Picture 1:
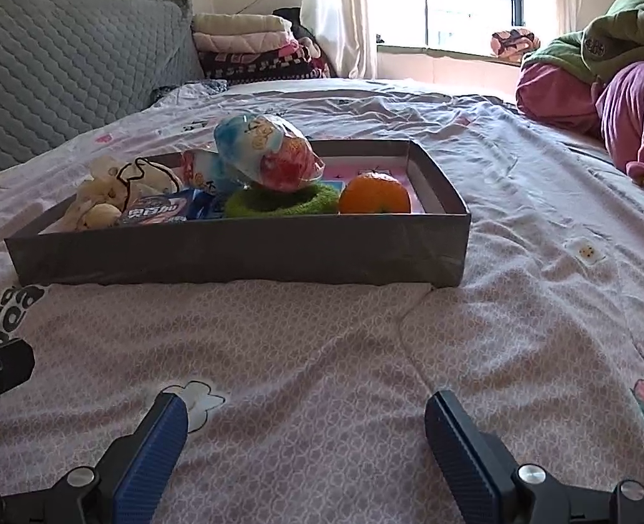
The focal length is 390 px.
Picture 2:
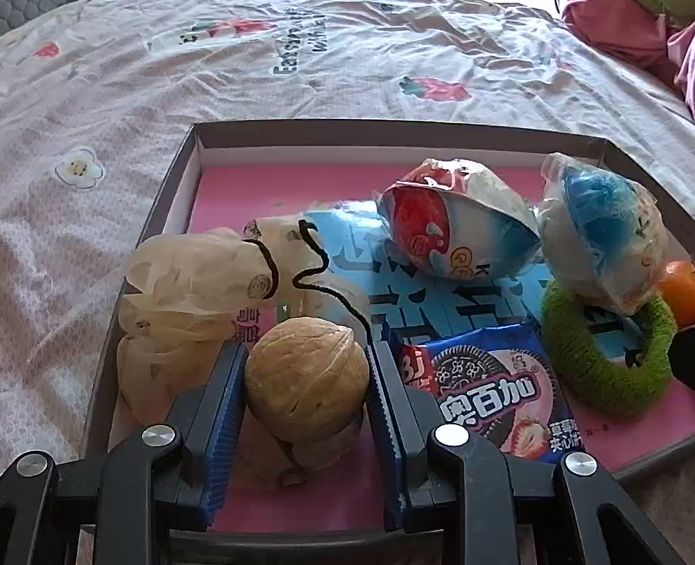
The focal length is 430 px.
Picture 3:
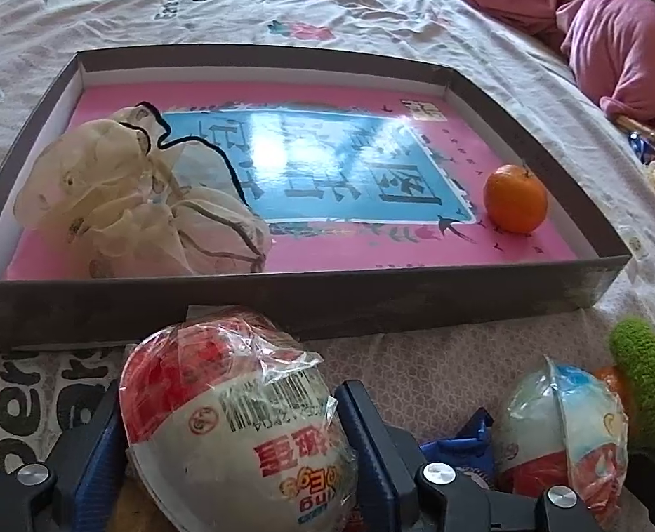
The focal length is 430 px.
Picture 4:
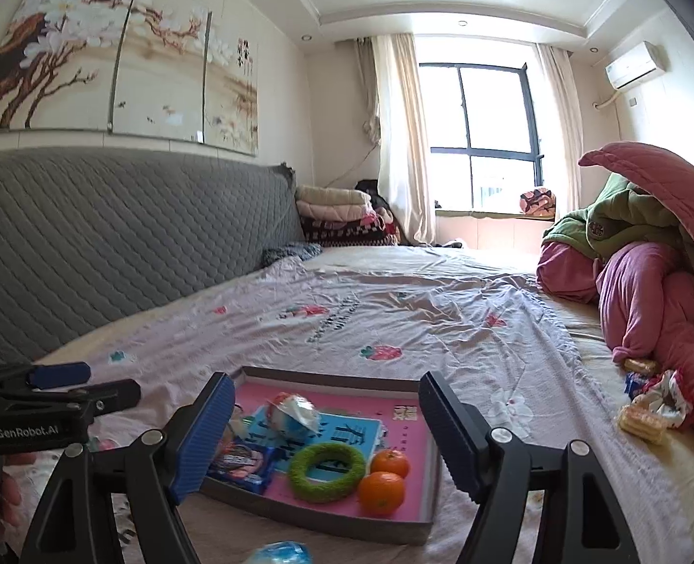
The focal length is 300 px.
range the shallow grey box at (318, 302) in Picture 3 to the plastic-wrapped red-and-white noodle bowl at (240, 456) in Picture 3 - 7.1 cm
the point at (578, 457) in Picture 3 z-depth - 10.4 cm
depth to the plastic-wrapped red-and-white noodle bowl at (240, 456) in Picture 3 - 7.9 cm
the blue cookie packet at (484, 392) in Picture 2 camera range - 12.5 cm
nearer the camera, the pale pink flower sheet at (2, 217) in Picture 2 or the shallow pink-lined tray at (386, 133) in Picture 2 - The pale pink flower sheet
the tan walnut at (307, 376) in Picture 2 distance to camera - 10.2 cm
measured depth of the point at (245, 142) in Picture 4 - 175.3 cm
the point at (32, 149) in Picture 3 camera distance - 17.4 cm
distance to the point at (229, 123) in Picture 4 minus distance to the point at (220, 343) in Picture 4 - 98.8 cm
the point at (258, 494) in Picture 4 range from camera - 19.2 cm
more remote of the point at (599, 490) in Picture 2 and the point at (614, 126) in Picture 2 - The point at (614, 126) in Picture 2
